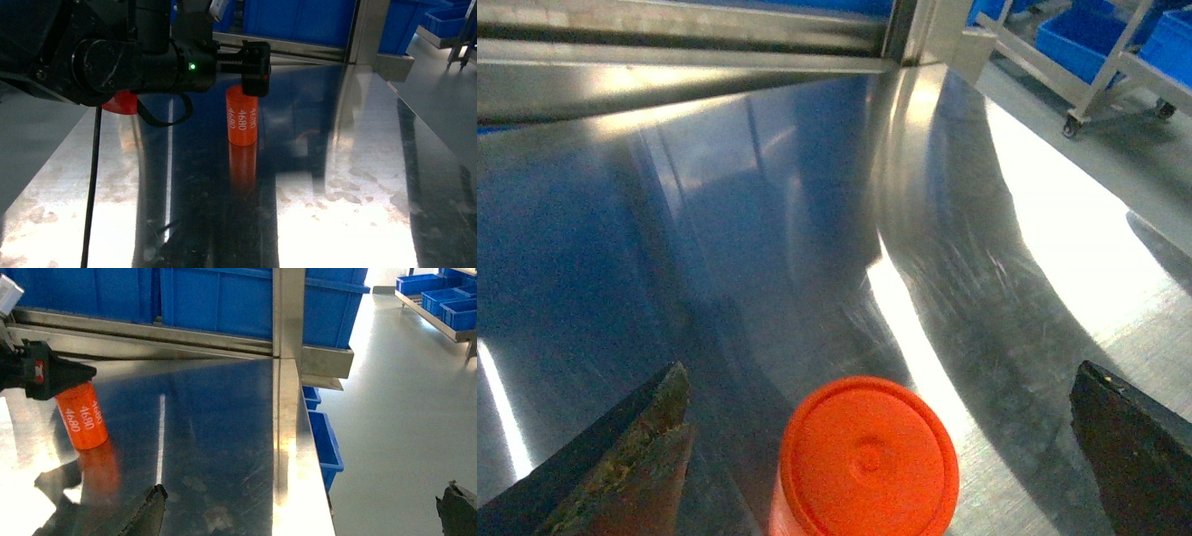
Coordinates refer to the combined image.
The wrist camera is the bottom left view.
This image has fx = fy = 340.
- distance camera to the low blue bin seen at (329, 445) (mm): 1214
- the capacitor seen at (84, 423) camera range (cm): 45
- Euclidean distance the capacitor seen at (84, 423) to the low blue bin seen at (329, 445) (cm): 89
